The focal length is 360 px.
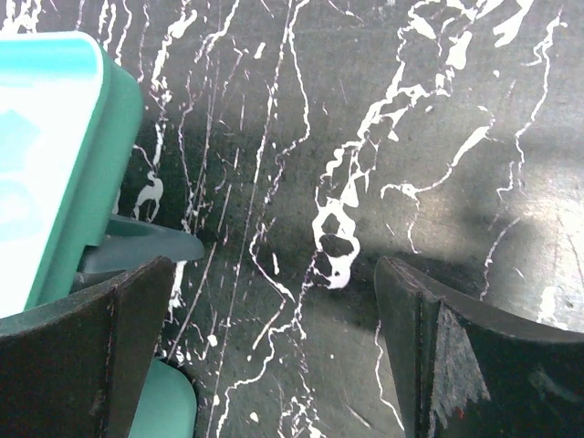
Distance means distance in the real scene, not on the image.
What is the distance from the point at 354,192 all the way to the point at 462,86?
6.4cm

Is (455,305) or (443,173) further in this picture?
(443,173)

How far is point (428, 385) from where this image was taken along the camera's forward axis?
0.095 metres

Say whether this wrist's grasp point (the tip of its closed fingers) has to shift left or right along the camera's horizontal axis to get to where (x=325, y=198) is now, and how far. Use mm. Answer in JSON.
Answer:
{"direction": "right", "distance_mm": 24}

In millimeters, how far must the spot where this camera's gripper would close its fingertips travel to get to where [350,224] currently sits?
46

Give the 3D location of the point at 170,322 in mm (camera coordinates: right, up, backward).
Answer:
(-78, -64, -228)

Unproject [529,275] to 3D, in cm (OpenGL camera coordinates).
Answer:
(9.4, -2.1, -14.0)

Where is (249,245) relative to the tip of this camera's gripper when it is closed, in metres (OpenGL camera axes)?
(-0.016, 0.004, -0.049)

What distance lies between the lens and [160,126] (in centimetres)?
22.6

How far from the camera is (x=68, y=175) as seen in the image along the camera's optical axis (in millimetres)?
113

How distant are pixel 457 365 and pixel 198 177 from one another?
17.3 cm

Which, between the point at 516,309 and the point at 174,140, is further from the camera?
the point at 174,140

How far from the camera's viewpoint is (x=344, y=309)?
0.175m

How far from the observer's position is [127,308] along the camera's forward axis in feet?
0.341

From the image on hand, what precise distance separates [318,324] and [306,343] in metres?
0.013

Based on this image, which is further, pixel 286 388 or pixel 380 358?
pixel 286 388

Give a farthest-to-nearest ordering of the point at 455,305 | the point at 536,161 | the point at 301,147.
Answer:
the point at 301,147
the point at 536,161
the point at 455,305

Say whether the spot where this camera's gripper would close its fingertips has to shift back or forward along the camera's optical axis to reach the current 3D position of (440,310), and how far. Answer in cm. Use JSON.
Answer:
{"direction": "back", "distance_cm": 6.1}

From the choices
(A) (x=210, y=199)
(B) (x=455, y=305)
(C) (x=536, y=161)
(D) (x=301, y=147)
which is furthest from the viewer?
(A) (x=210, y=199)

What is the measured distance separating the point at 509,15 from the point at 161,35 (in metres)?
0.190

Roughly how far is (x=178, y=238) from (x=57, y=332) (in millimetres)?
107

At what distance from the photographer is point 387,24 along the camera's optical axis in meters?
0.161

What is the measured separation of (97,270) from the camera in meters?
0.132

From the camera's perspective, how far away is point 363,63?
0.167 meters

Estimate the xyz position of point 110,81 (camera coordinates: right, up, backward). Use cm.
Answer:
(-6.2, 4.8, -12.1)

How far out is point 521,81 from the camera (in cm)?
13.9
